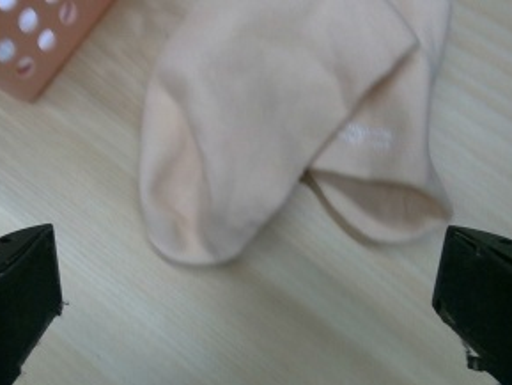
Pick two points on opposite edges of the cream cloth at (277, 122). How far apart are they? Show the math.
Physical size ≈ 13.2 cm
Endpoints: (142, 142), (426, 102)
Size in pixels = sqrt((426 - 142)^2 + (142 - 102)^2) = 287 px
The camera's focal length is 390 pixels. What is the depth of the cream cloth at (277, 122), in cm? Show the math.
Distance from the camera = focal length * physical size / size in pixels = 390 * 13.2 / 287 = 17.9 cm
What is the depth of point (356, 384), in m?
0.170
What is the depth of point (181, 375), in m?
0.176
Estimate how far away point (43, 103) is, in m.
0.190
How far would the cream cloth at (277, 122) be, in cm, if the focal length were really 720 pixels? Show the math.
Distance from the camera = focal length * physical size / size in pixels = 720 * 13.2 / 287 = 33.1 cm
